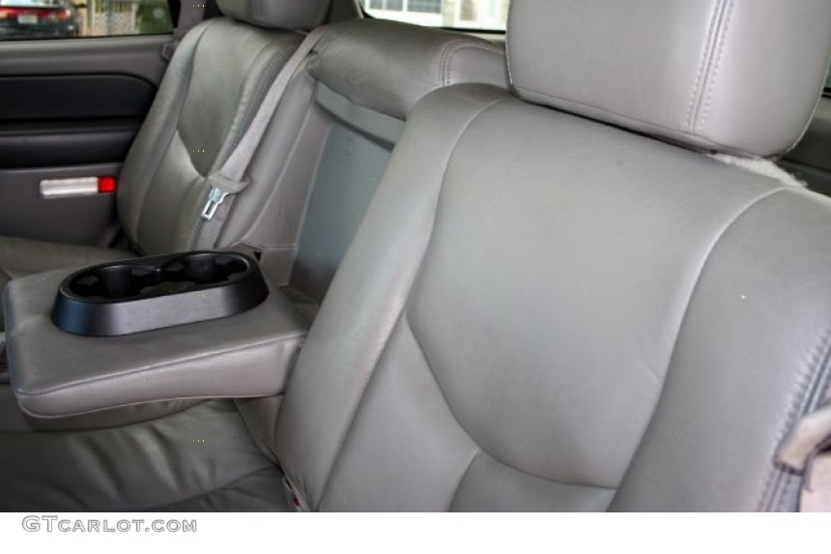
Question: Out of the front seat backrest at <613, 234> and the black cup holder insert, which is closer in?
Answer: the front seat backrest

Question: What's the biggest dimension of the black cup holder insert?
Answer: approx. 0.8 feet

Question: Quick check: how far is the black cup holder insert at <158, 292> from the front seat backrest at <613, 234>?
Answer: approx. 2.1 feet

